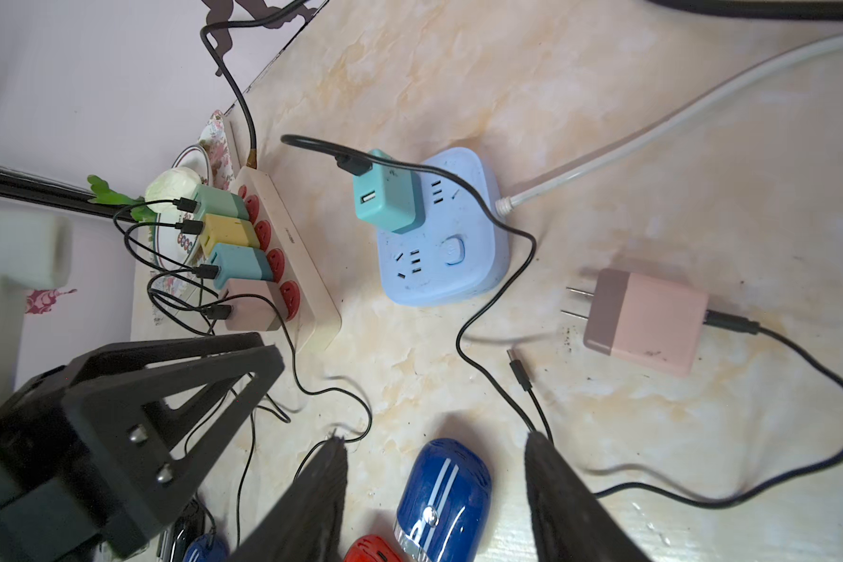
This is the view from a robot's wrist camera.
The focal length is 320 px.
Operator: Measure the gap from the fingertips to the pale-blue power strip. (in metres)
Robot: 0.134 m
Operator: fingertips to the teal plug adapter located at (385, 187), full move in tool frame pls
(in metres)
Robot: 0.033 m left, then 0.044 m up, then 0.136 m forward
